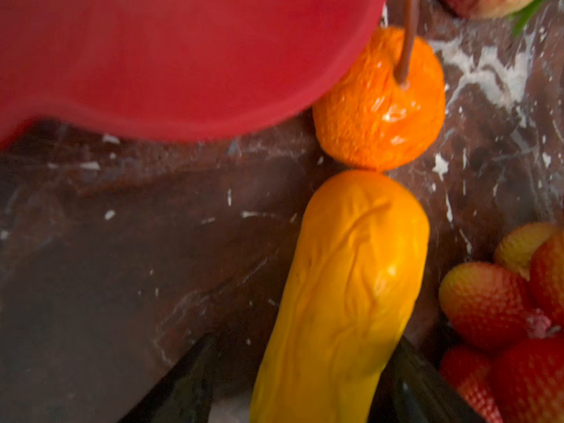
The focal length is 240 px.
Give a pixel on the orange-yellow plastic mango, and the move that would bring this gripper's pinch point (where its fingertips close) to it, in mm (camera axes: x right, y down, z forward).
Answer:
(345, 286), offset (12, -29, -23)

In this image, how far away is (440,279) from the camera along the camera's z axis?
0.399 feet

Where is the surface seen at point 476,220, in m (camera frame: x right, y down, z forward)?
(0.110, 0.005, 0.125)

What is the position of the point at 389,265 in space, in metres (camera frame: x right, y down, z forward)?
(0.032, 0.015, 0.068)

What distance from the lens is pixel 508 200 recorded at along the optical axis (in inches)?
5.10

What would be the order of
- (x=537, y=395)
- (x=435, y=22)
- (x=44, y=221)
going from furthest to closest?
1. (x=435, y=22)
2. (x=44, y=221)
3. (x=537, y=395)

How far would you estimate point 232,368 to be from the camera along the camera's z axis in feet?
0.34

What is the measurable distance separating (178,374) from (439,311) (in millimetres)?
126

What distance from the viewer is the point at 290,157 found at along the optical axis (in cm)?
10.5

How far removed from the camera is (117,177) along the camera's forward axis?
0.305 ft

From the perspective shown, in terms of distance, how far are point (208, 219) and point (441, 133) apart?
4.83 inches

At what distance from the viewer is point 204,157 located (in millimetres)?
98

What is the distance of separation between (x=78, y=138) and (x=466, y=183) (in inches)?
6.98

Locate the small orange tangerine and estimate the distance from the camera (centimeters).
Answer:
(377, 106), 7.3 centimeters

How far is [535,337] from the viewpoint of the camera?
83 mm

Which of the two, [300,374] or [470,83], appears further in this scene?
[470,83]

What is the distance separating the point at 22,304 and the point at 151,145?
6.6 centimetres

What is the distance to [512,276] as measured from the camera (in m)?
0.10

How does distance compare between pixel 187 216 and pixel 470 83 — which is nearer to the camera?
pixel 187 216
